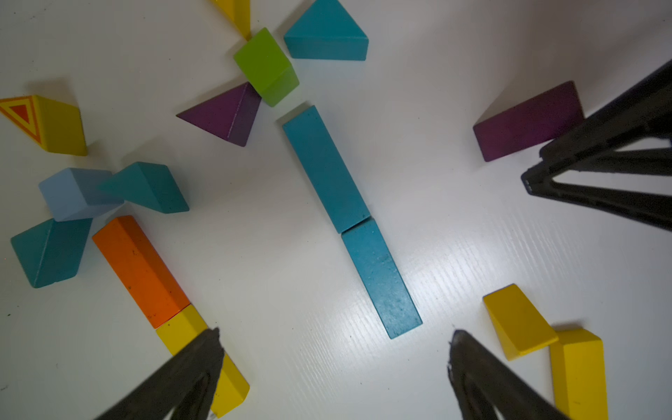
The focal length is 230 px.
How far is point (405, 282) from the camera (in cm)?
19.9
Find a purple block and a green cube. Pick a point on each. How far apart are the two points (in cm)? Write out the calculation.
Purple block: pixel (533, 123), depth ≈ 16.1 cm
Green cube: pixel (264, 64), depth ≈ 15.9 cm
Gap in the image plane ≈ 18.7 cm
Depth gap = 16.1 − 15.9 = 0.2 cm
Straight-line distance = √(gap in the image plane² + depth gap²) = √(18.7² + 0.2²) = 18.7 cm
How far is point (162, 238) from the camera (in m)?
0.205
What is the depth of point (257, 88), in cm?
16.1
